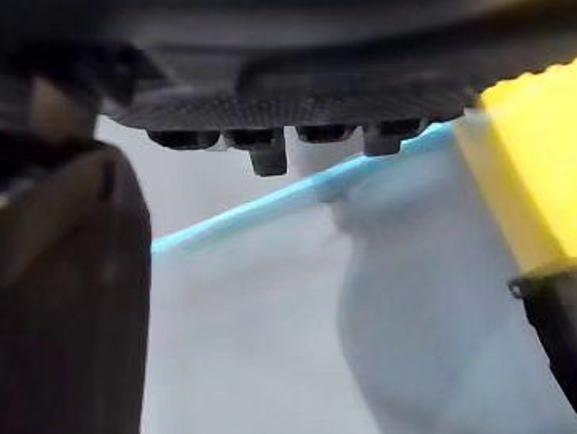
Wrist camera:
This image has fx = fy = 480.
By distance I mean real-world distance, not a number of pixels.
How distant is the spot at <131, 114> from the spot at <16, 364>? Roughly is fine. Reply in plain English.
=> ~0.04m
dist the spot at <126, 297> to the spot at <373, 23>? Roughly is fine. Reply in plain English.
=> Close to 0.05m.
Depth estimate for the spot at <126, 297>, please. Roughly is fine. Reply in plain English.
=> Close to 0.06m.
